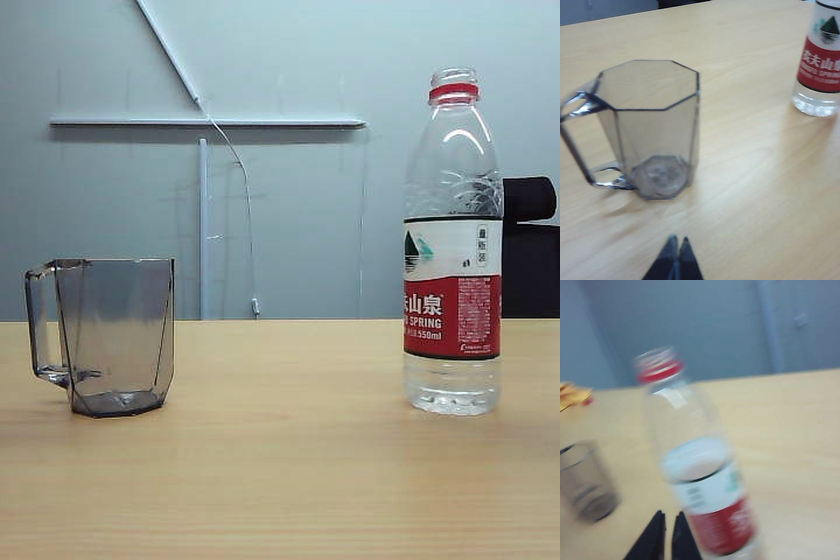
**Can you tell how far the mug at column 579, row 481 is from the camera? Tell me briefly.**
Looks like 358 mm.

**Is the surface at column 708, row 549 nearer the camera than the blurred bottle at column 699, row 472 is?**
no

**Which of the surface at column 704, row 303 and the surface at column 566, row 464 is at the greater distance from the camera? Tell me briefly.**
The surface at column 704, row 303 is further away.

**What's the difference between how far the surface at column 759, row 322 is and how far the surface at column 701, row 430 is from the camera? Tell me briefly.**
Approximately 1628 mm.

**Is the surface at column 676, row 320 nearer than 1000 mm to the camera or not?**
no

